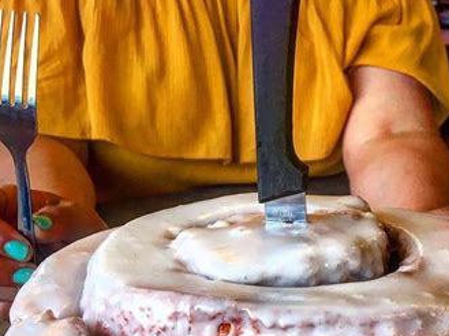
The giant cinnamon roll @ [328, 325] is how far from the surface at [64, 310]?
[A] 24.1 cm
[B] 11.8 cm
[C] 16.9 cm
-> B
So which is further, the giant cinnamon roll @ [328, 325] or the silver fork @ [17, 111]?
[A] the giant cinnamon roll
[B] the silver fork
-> B
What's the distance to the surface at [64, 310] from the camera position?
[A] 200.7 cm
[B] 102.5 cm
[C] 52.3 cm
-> C
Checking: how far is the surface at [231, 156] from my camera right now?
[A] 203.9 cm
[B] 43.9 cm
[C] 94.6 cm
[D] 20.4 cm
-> C
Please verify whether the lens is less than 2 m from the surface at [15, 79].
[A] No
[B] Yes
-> B
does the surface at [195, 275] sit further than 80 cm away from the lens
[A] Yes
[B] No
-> B
